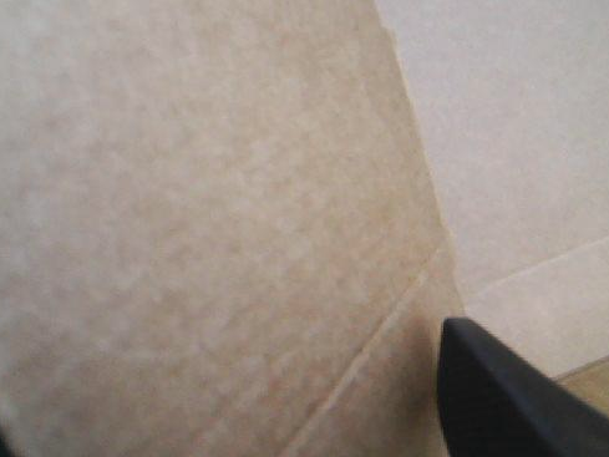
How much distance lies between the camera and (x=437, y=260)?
6.08 inches

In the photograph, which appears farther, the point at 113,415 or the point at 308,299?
the point at 308,299

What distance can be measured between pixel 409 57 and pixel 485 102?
2.4 cm

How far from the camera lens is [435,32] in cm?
16.2

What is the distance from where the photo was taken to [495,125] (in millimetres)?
169

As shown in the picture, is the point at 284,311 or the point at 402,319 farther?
the point at 402,319

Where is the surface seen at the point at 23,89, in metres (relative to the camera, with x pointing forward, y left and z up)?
(0.066, 0.030, 0.015)

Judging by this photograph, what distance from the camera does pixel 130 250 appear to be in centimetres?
7.5

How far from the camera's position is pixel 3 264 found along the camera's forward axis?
0.205 ft

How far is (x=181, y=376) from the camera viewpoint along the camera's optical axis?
79 millimetres

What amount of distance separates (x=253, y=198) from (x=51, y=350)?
1.54 inches

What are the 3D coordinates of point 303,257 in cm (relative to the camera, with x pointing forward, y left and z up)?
(10.4, 0.0, -0.5)

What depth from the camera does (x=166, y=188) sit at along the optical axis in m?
0.080

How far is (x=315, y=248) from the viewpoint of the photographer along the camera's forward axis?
10.8cm

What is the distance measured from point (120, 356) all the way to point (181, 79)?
0.038 m

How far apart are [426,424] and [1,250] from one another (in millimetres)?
94

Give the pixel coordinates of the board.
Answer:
(201, 250)

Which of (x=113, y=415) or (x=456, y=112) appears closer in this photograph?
(x=113, y=415)
